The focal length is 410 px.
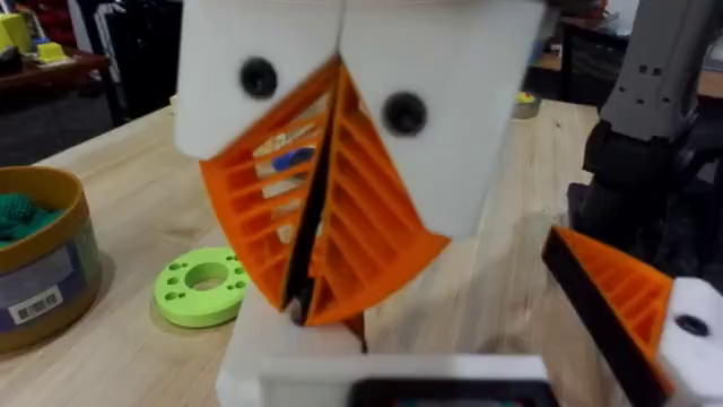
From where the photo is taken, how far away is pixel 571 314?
37.7cm

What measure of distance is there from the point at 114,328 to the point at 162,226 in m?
0.144

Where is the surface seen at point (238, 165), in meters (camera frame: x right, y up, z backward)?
(-0.043, 0.015, -0.147)

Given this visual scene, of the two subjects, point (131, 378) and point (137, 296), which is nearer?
point (131, 378)

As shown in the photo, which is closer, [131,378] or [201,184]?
[131,378]

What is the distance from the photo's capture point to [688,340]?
0.444 ft

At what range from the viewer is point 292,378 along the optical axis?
102 mm

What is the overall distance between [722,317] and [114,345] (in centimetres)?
37.9

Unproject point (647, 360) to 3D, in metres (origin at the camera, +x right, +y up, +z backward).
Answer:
(0.096, -0.050, -0.136)

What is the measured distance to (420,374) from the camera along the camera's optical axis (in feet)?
0.298

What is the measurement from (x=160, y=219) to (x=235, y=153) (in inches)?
14.89

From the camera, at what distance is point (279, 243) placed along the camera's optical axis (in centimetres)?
15.8

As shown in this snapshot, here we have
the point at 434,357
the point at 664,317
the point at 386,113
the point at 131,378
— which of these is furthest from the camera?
the point at 131,378

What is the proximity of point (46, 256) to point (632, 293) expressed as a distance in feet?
1.184

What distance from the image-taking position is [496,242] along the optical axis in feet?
1.516

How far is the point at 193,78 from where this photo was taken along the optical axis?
128 millimetres

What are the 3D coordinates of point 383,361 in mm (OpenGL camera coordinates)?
(6, -37, -100)

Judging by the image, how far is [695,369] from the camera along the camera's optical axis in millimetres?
126

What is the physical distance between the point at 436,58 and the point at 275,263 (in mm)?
93

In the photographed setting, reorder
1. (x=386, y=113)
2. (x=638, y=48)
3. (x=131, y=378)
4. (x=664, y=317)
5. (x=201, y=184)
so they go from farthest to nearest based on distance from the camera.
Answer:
(x=201, y=184) → (x=638, y=48) → (x=131, y=378) → (x=664, y=317) → (x=386, y=113)

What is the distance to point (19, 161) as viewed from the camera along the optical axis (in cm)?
222.7

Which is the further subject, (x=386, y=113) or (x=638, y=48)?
(x=638, y=48)

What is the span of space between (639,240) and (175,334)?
1.548 ft
